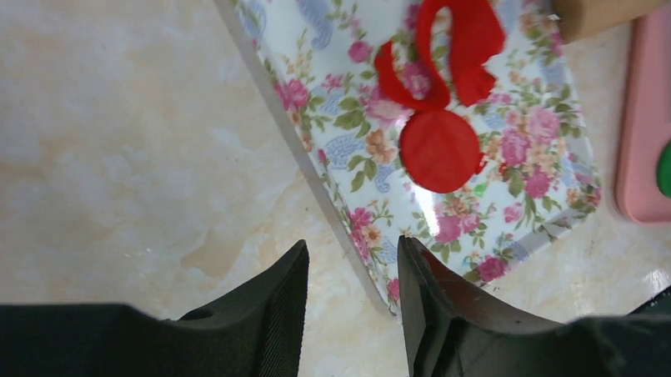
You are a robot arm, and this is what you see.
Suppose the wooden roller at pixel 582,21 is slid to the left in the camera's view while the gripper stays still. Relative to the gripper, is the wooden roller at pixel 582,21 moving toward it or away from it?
toward it
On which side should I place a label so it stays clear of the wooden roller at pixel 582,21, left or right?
left
